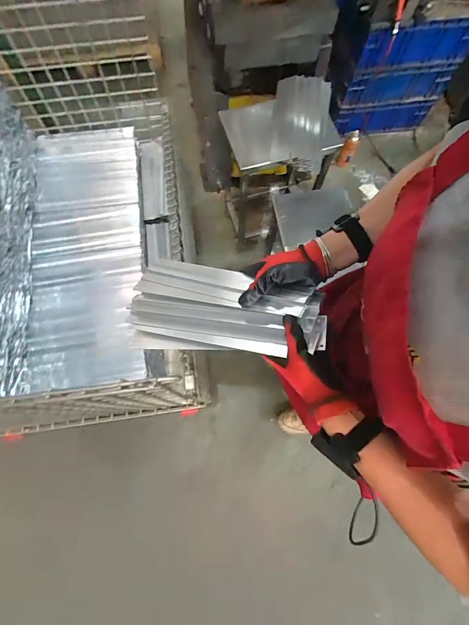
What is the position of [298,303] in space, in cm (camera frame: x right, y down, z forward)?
(8.8, -1.2, 46.3)

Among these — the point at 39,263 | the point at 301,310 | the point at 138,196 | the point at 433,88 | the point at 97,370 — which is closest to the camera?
the point at 301,310

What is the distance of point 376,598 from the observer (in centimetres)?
113.6

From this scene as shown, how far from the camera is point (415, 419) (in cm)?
24.9

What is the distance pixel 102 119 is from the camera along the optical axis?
1134 millimetres

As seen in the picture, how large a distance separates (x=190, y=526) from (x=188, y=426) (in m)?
0.34

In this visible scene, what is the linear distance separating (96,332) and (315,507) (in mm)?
1014

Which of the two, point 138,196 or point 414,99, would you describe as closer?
point 138,196

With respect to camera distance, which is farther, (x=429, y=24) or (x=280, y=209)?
(x=429, y=24)

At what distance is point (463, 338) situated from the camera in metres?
0.22

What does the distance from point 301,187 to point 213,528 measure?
1.47m

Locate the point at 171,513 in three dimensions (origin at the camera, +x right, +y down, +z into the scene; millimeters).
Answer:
(-224, 720, 1194)

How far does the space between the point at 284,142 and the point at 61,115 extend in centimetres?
78.1

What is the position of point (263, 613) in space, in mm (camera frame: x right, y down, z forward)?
(95, 1000, 1108)

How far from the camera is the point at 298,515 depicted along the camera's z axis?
1244 millimetres

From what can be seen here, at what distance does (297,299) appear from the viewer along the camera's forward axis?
46.9 cm

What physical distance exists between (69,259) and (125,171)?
1.181 ft

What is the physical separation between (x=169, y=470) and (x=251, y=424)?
347 mm

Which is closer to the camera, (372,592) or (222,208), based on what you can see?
(372,592)

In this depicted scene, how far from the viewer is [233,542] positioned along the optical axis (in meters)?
1.20

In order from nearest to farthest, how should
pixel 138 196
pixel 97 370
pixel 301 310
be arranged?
pixel 301 310
pixel 97 370
pixel 138 196

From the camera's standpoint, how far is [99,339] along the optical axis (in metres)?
0.94

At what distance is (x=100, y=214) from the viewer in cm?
110.5
